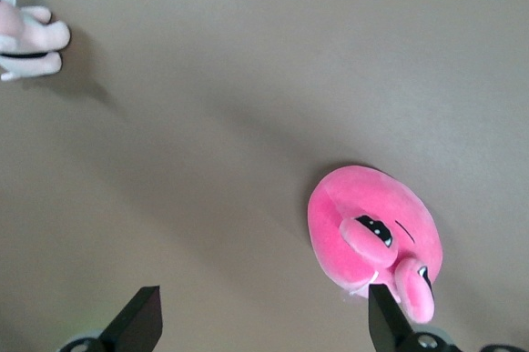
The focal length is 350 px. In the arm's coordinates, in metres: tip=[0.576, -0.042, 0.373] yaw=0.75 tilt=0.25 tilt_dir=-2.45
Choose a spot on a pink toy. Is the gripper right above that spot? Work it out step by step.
Pink toy: at (372, 226)
Where the gripper would land: (333, 186)
Offset right in the image: about 0.049 m
Offset up in the image: about -0.025 m
Image right, in the arm's axes = (cos(yaw), sin(yaw)) = (cos(0.75), sin(0.75)) = (0.732, 0.682)
Image up, in the arm's axes = (-sin(yaw), cos(yaw)) = (-0.682, 0.732)
Move = offset right * image right + offset up * image up = 0.049 * (0.732, 0.682) + (-0.025) * (-0.682, 0.732) = (0.053, 0.015) m
New position = tip + move = (0.576, -0.042) + (0.053, 0.015) = (0.629, -0.027) m
Length of the move = sqrt(0.053^2 + 0.015^2) = 0.055 m
Lined up (within 0.02 m)? 0.055 >= 0.02, so no
